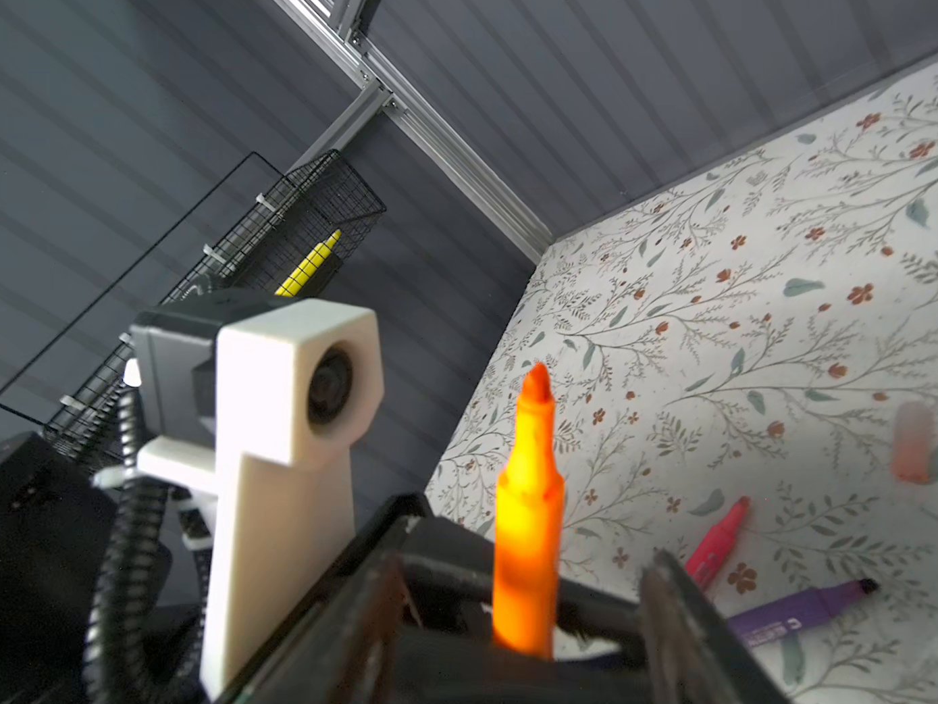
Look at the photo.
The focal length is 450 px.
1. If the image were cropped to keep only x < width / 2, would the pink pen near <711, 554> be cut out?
yes
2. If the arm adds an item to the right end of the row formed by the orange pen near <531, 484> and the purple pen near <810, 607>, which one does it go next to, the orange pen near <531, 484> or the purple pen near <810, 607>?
the purple pen
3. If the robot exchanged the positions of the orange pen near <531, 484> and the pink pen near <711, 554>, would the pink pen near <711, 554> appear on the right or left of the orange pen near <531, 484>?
left
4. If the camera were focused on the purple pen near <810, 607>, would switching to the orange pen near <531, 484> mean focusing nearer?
yes
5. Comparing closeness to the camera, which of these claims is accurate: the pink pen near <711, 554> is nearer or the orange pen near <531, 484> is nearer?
the orange pen is nearer
